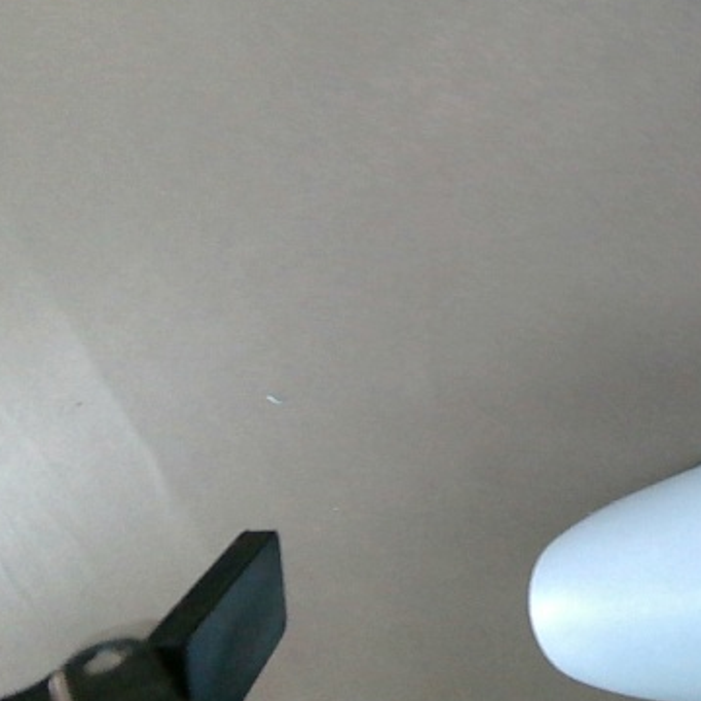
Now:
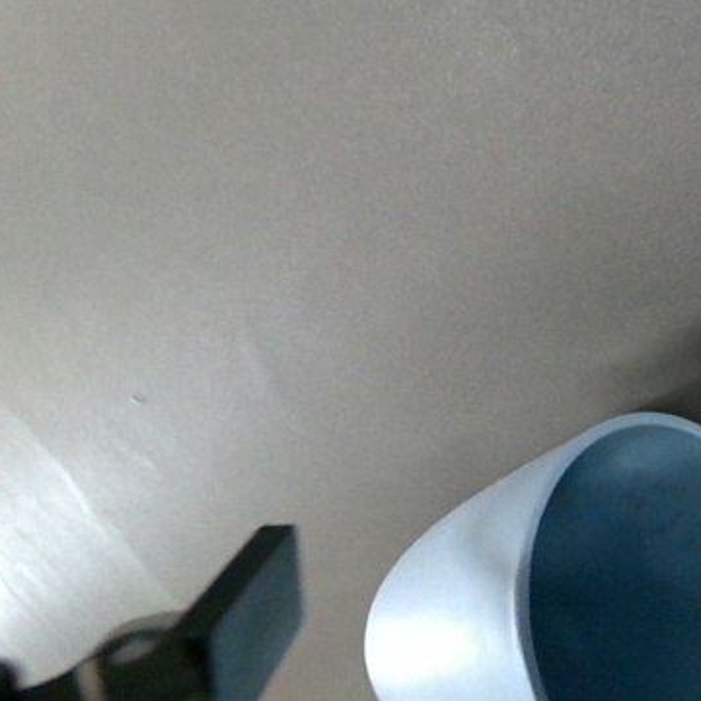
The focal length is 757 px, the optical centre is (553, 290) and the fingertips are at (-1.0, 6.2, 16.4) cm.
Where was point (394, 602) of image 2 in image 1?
[565, 566]
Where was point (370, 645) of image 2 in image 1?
[536, 603]
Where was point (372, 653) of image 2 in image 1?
[538, 609]
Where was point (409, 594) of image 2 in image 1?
[585, 559]
